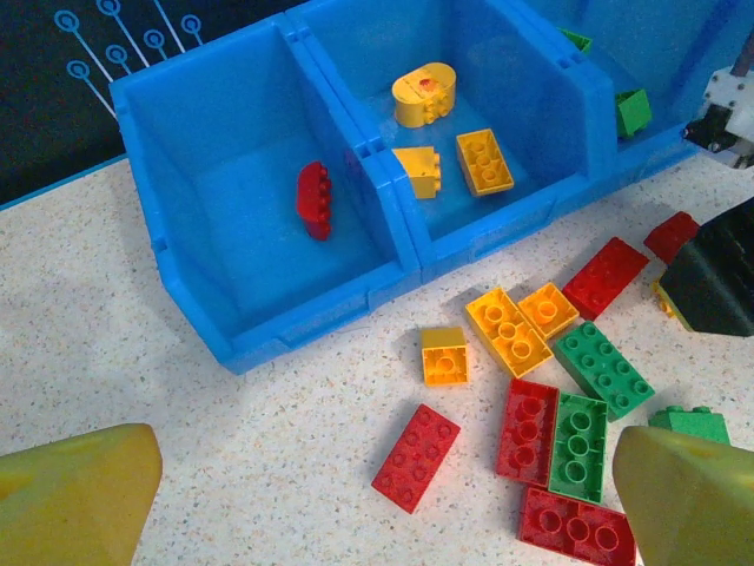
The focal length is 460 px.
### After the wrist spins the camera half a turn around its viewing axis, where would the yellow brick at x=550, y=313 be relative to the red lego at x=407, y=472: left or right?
Left.

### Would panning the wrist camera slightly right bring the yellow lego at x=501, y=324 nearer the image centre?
Yes.

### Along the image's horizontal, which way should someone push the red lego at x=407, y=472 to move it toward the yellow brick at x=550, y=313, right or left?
Right.

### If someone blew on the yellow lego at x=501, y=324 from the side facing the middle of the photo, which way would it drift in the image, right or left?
Right.

